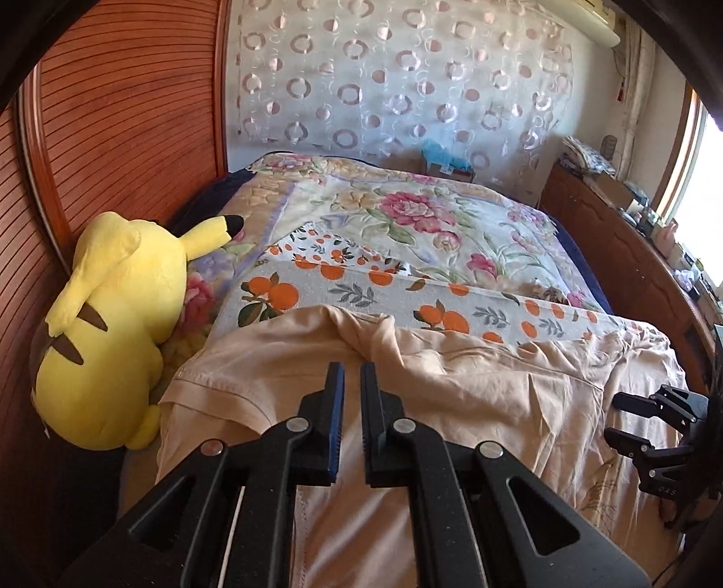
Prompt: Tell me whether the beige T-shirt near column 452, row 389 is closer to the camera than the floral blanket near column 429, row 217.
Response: yes

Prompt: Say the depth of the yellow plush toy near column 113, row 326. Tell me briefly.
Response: 26.6 cm or so.

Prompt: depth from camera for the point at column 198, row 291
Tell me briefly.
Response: Depth: 45.1 cm.

